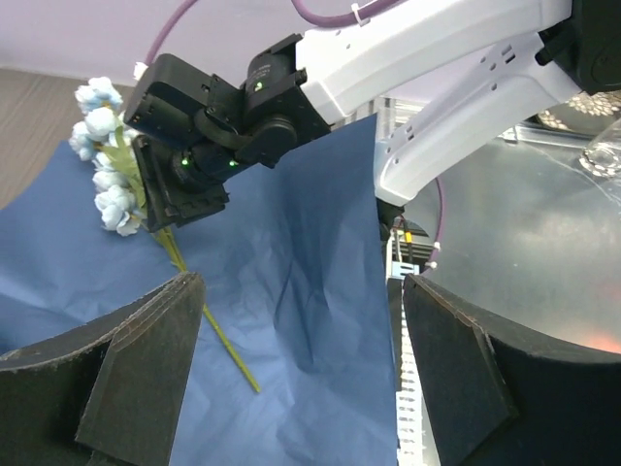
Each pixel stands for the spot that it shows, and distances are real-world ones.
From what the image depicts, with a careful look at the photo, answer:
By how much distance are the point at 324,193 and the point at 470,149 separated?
0.542ft

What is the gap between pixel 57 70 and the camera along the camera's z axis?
692 mm

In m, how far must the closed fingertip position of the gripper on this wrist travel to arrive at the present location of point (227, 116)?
0.217

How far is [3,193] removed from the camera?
55.1 centimetres

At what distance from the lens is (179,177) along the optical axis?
0.401 meters

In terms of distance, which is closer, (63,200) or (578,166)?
(63,200)

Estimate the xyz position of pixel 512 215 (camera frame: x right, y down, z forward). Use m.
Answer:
(0.316, -0.031, 0.594)

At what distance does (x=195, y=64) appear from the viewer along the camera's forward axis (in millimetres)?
676

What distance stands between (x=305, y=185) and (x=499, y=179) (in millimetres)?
356

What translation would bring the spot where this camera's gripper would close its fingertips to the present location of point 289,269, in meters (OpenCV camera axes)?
(-0.025, 0.026, 0.343)

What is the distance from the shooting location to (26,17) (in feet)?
2.099

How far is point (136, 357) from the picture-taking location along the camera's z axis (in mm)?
91

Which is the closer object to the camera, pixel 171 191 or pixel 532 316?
pixel 171 191

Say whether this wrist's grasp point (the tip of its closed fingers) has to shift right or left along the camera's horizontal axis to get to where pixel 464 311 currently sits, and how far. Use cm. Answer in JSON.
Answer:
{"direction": "right", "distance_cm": 4.4}

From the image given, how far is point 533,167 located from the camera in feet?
2.126

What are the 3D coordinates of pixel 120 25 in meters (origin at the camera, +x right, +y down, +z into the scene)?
(-0.318, -0.349, 0.628)

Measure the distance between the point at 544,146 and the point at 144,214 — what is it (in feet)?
2.230

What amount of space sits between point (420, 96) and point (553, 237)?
327 mm

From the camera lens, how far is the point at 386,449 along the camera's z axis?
0.384 meters

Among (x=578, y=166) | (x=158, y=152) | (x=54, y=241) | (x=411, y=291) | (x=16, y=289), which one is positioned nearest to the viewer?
(x=411, y=291)

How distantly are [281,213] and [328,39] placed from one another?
0.271m

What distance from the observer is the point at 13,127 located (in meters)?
0.615

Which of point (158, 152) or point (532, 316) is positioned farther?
point (532, 316)

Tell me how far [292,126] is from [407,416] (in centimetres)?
34.6

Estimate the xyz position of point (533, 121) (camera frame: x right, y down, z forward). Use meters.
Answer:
(0.410, -0.210, 0.699)

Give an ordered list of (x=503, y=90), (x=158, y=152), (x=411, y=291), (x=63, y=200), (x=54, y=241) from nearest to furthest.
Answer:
(x=411, y=291) < (x=503, y=90) < (x=158, y=152) < (x=54, y=241) < (x=63, y=200)

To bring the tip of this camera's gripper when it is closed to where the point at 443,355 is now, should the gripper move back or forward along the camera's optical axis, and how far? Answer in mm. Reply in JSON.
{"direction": "back", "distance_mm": 43}
